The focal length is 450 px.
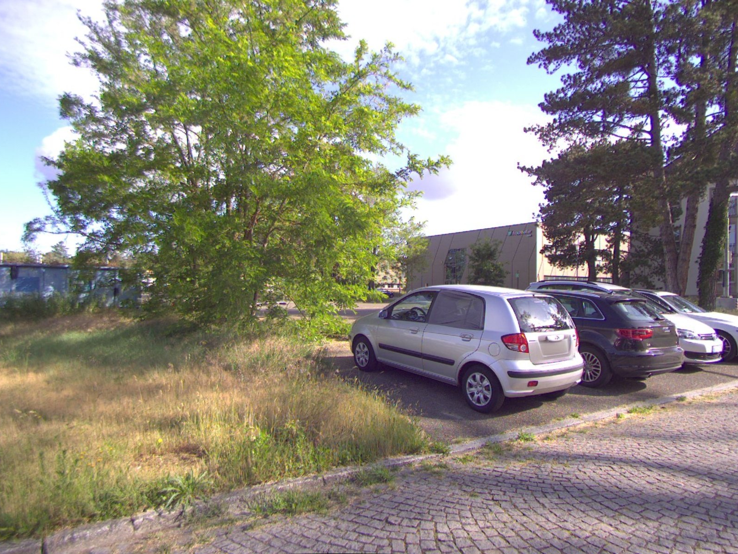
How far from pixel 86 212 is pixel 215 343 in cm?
743

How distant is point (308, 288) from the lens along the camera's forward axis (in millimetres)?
8229

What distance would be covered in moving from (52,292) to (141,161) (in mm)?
6270

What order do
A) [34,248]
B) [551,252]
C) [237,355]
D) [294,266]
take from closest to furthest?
1. [237,355]
2. [294,266]
3. [34,248]
4. [551,252]

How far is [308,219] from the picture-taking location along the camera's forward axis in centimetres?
770

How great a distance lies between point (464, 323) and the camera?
5.90 metres

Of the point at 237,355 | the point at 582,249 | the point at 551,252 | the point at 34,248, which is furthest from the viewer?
the point at 551,252

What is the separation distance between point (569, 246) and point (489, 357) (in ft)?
154

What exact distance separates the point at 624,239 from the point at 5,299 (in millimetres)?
48677

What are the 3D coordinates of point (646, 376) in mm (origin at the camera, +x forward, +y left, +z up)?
(8047, -4743, -1631)

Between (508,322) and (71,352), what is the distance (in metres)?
7.28

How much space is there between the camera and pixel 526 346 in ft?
18.1

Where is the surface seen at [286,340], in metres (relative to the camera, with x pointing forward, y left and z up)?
(8.27, 1.52, -1.12)

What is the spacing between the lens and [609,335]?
7088 mm

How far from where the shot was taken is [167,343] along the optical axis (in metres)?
8.25

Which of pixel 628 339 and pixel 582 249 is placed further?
pixel 582 249

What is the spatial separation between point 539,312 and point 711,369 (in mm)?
5136

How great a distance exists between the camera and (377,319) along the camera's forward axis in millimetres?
7315

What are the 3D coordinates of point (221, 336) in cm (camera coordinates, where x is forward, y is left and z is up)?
(849, 281, -109)

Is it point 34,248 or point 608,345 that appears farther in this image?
point 34,248

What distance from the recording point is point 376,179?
32.4 ft

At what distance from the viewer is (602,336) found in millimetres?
7067

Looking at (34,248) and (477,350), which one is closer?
(477,350)
